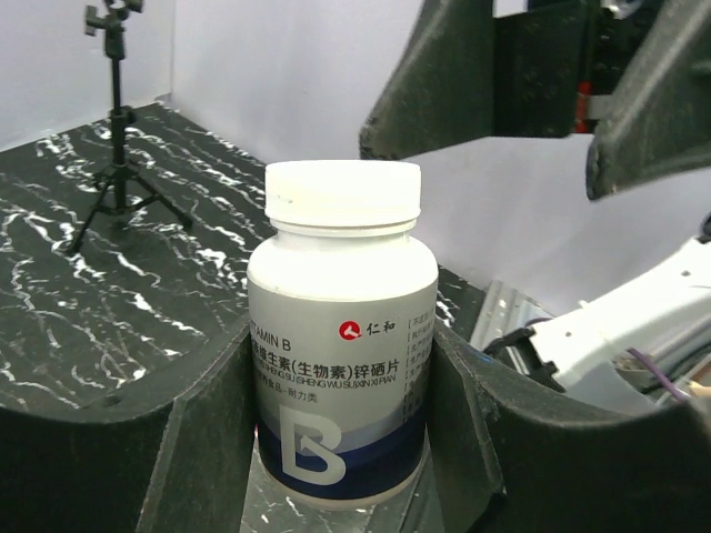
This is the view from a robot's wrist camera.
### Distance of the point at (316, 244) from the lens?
Maybe 9.8 centimeters.

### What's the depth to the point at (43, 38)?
61.9 centimeters or so.

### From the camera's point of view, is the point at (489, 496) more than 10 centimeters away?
no

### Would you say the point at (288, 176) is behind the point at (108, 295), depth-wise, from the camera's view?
no

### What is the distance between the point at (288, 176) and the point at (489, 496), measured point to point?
The distance is about 7.4 centimeters.

